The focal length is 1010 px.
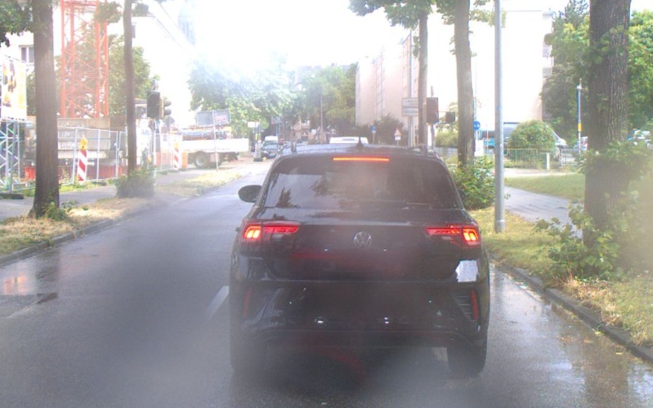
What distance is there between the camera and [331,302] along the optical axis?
626 cm

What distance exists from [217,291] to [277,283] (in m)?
0.37

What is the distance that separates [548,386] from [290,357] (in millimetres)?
1611

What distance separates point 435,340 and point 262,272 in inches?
45.8

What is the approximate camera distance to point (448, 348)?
6218mm

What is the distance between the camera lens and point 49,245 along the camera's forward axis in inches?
661

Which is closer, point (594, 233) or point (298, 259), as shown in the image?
point (298, 259)

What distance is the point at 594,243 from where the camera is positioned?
11.3m

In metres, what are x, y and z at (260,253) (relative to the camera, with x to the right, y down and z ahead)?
(-0.41, 0.29, 6.44)

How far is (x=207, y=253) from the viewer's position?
6.37 meters

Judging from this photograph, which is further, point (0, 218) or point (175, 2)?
point (175, 2)

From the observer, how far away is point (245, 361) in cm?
639

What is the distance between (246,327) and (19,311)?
4.55m

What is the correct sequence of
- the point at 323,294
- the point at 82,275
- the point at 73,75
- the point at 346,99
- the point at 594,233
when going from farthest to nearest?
the point at 73,75 > the point at 346,99 > the point at 82,275 > the point at 594,233 > the point at 323,294

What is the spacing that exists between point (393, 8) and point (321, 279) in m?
28.6

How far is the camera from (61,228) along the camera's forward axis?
18.6m

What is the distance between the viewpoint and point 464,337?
642 cm

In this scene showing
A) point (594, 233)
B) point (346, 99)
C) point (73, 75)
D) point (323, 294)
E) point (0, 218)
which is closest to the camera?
point (323, 294)

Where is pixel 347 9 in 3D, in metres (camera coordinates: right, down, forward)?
(0.77, -6.88, 37.27)

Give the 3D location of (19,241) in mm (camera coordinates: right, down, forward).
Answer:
(-4798, 551, 16061)

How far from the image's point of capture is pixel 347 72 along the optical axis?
40762 millimetres

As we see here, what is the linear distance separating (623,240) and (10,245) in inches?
361
